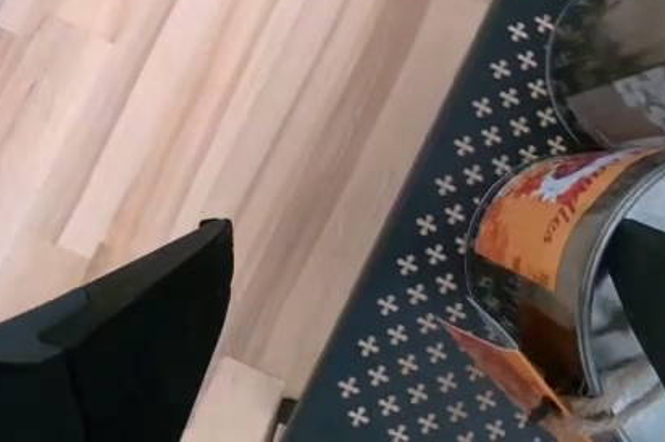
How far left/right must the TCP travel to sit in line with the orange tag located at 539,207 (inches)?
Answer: right by 1.3 inches
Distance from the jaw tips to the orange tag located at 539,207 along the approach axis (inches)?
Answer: approx. 1.3 inches
